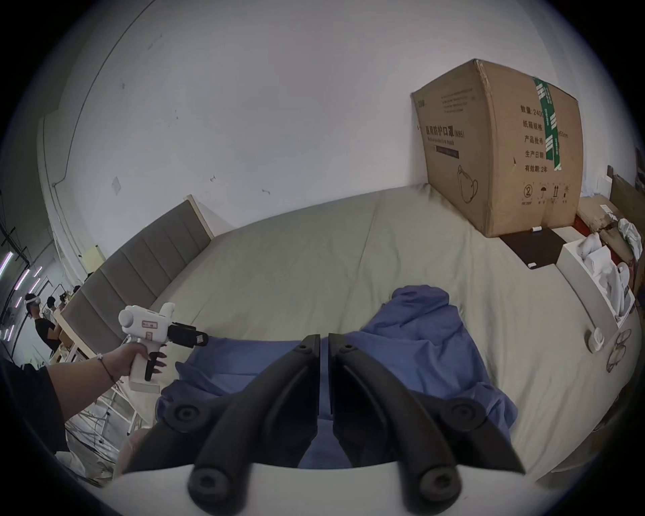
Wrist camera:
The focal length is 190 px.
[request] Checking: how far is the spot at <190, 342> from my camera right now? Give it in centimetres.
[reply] 36.6 cm.
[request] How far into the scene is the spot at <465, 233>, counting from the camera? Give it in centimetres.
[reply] 46.5 cm.
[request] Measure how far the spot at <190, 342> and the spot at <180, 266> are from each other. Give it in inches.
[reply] 34.2 in.
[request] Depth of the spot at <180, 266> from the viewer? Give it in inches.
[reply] 39.3 in.
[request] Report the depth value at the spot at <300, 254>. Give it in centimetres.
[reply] 65.4 cm.
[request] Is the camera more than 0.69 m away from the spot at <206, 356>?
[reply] No.
